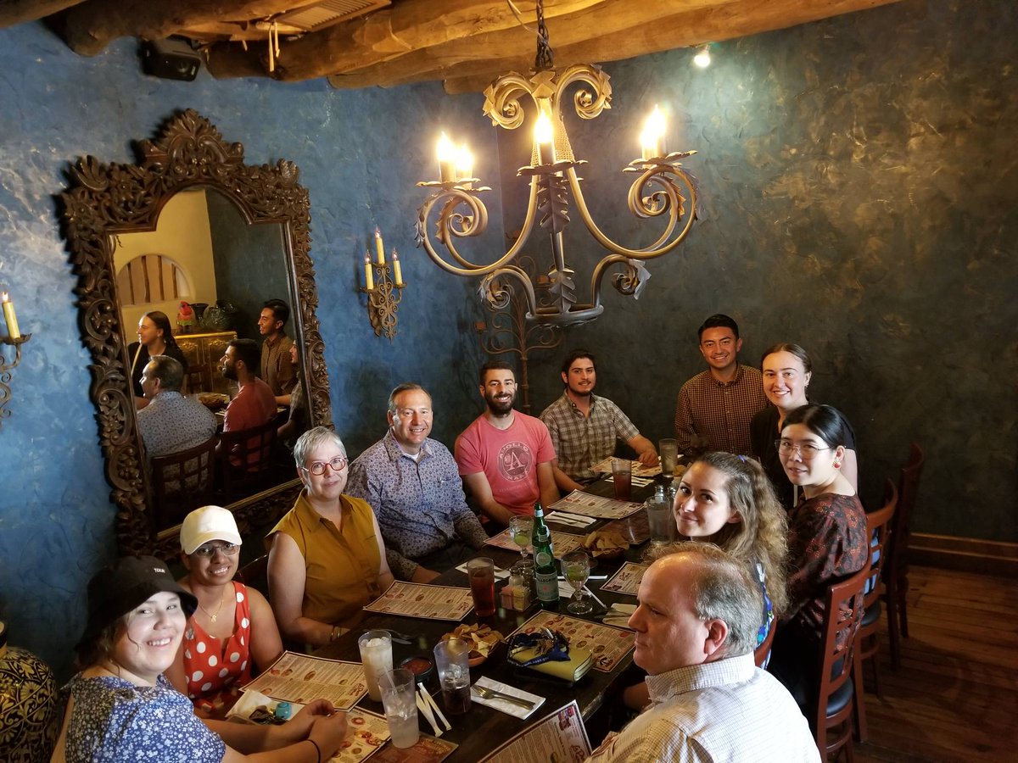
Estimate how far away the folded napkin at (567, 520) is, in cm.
324.6
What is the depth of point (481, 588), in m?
2.36
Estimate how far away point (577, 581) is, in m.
2.42
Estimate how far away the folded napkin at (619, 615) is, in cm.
233.0
